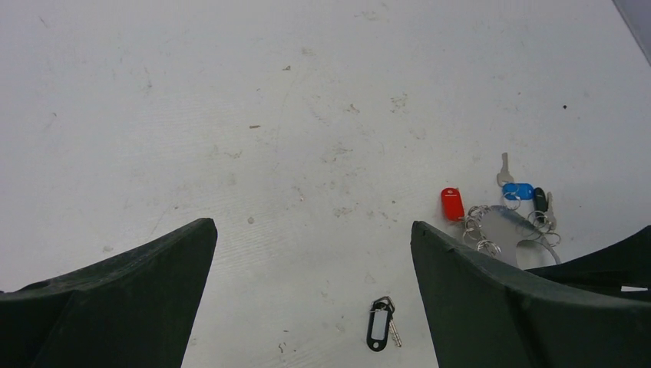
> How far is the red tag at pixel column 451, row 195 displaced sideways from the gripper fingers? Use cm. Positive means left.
-16
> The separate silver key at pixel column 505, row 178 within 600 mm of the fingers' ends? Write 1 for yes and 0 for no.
1
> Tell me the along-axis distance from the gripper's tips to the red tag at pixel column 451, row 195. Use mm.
169
